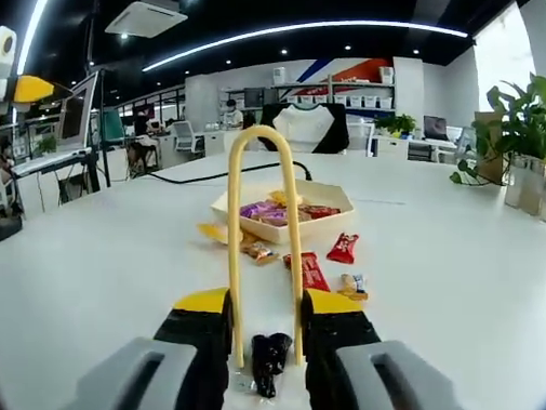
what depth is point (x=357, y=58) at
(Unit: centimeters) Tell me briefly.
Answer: The camera is separated from point (x=357, y=58) by 403.9cm.
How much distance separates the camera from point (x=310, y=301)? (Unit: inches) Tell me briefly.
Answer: Point (x=310, y=301) has a depth from the camera of 3.7in.
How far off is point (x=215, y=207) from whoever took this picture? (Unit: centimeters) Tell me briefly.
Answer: The distance between the lens and point (x=215, y=207) is 31.9cm.
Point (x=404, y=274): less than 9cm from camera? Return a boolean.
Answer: false
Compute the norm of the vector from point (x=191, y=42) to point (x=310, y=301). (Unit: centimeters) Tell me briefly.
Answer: The real-world distance between point (x=191, y=42) and point (x=310, y=301) is approximately 497.9cm.
